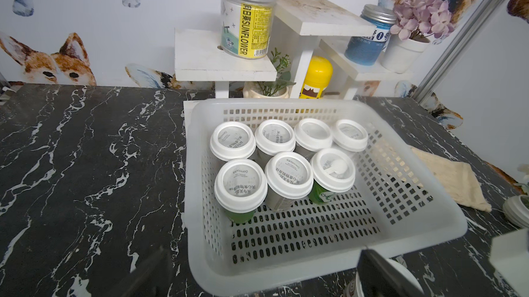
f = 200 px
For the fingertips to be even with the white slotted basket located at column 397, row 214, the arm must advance 190 millimeters.
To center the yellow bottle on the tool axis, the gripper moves 116 millimeters right and 36 millimeters up.
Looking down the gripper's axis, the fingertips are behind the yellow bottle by 383 millimeters.
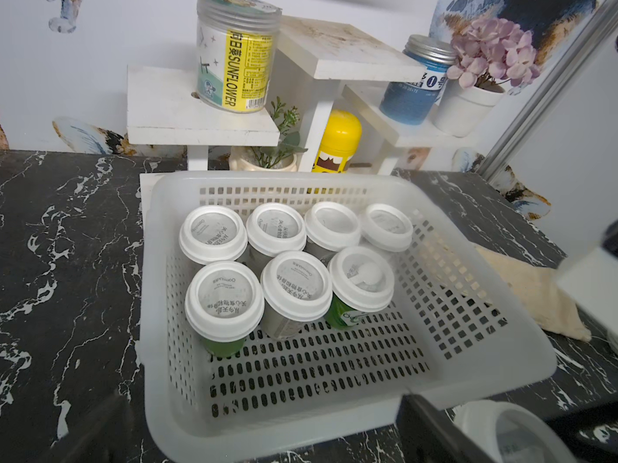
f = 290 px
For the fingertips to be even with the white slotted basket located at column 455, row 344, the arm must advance 187 millimeters.
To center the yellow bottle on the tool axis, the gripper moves 108 millimeters right and 27 millimeters up.
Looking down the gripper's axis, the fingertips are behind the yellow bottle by 379 millimeters.
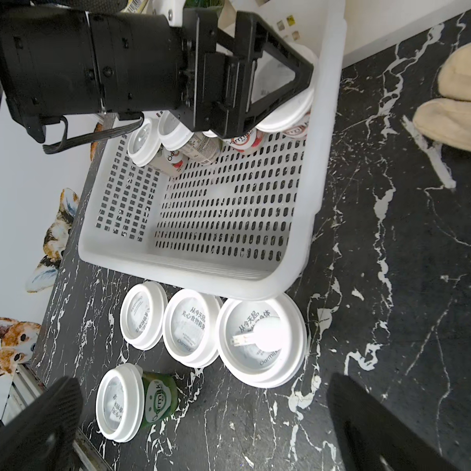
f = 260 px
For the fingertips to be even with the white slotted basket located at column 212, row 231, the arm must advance 266 millimeters.
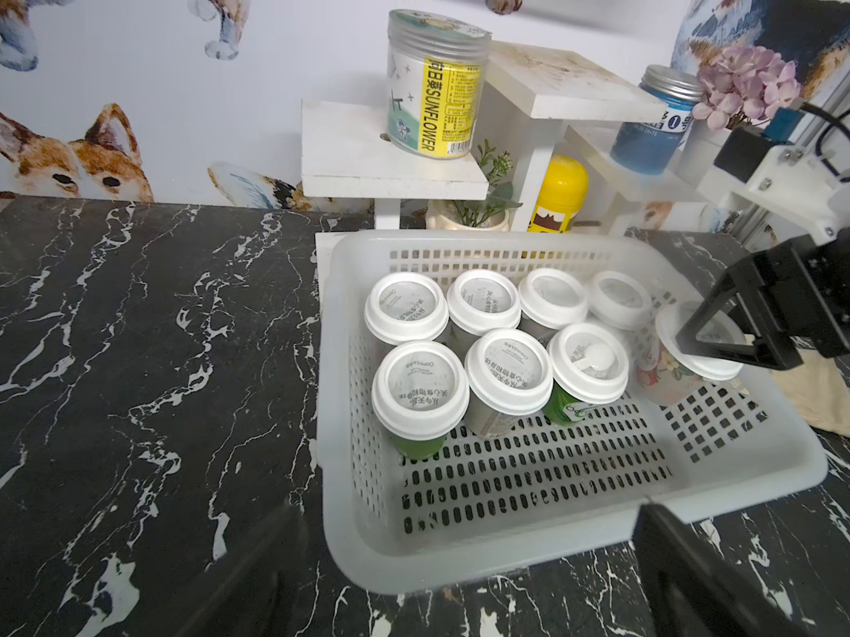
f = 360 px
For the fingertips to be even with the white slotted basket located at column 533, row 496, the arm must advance 144 millimeters.
